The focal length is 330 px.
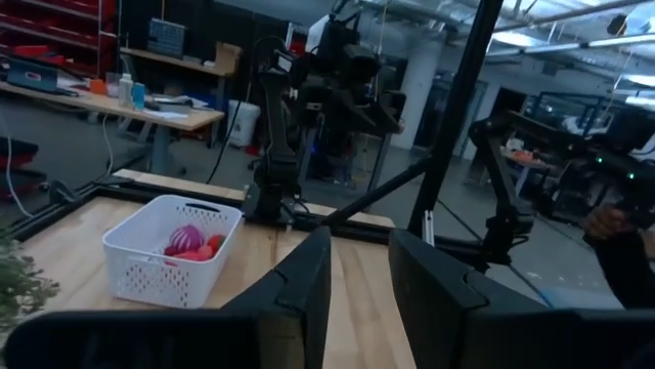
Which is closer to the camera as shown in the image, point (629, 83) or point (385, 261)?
point (385, 261)

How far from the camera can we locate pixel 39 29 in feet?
11.541

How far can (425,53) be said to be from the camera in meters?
4.772

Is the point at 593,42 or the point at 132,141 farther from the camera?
the point at 593,42

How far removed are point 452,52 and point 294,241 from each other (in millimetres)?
4926

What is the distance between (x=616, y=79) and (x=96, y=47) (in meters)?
6.589

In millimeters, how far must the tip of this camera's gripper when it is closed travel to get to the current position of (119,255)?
422

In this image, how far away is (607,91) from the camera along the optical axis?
456.8cm

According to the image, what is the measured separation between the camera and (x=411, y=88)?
4901mm

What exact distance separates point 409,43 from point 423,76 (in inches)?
19.76

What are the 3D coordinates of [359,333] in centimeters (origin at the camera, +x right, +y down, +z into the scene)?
(4.5, 22.0, 49.9)

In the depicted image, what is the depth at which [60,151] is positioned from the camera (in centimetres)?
294.9

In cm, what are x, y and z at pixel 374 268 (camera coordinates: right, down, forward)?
(9.3, 16.8, 69.7)

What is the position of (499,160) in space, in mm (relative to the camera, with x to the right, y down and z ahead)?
(420, -67, 814)

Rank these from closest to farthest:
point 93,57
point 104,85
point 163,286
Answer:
1. point 163,286
2. point 104,85
3. point 93,57

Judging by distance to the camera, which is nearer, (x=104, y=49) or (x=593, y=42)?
(x=104, y=49)

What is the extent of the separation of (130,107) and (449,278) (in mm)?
2281

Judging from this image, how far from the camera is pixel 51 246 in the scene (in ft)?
1.701

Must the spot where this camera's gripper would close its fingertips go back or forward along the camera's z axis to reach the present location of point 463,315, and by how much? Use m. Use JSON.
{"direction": "back", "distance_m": 0.050}

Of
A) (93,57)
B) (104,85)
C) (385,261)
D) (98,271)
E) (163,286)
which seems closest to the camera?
(163,286)

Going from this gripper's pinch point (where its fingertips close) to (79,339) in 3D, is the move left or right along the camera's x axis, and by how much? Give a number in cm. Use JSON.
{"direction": "left", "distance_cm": 3.7}

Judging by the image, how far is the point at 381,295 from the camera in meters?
0.608

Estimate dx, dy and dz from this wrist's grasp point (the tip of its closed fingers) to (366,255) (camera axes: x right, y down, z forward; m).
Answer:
(0.073, 0.133, 0.634)

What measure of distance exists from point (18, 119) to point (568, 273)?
567.1 centimetres

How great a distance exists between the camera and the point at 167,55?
385.2 cm

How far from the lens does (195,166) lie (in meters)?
3.550

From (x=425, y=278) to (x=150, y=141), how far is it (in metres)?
3.576
